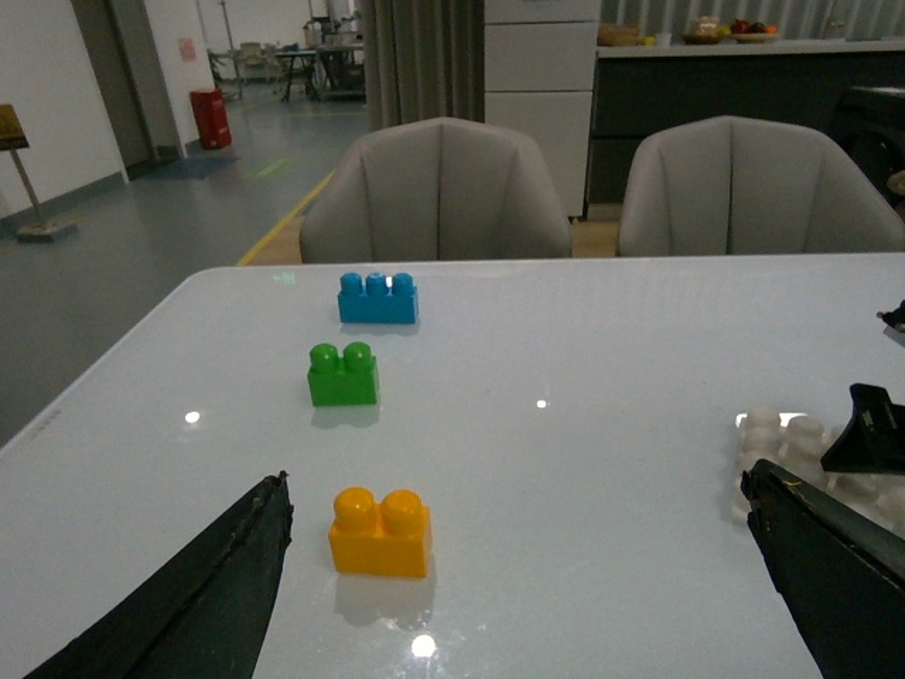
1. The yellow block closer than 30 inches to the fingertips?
yep
